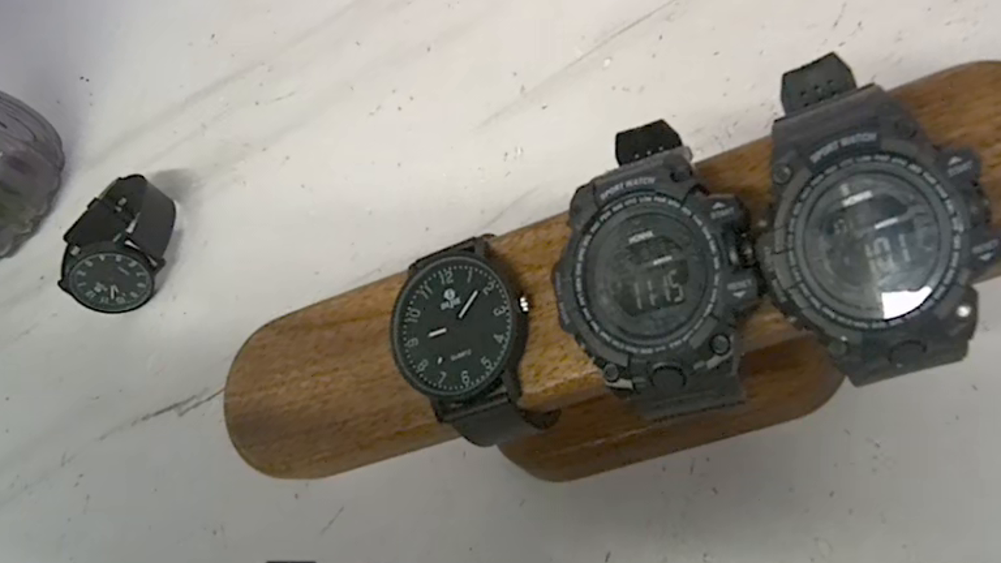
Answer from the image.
To move the dark wooden stand seen at 323,412 away from the middle of the image, do I slide it left or right?
left
With x growing to the right, is centre_x minus the black watch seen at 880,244's x greater than zero?
no
